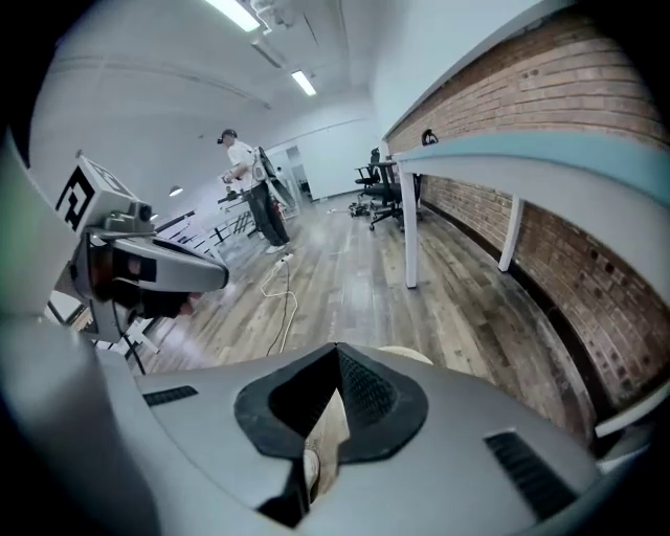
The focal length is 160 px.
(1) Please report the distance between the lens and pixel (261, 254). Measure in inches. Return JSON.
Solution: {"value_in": 87.7}
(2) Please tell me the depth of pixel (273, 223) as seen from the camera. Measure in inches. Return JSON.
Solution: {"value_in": 81.8}
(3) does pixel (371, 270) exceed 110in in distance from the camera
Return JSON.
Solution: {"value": false}
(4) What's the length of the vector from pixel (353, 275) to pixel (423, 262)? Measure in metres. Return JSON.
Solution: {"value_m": 0.567}
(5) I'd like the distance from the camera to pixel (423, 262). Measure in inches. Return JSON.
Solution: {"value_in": 45.2}
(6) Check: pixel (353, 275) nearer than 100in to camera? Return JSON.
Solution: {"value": true}
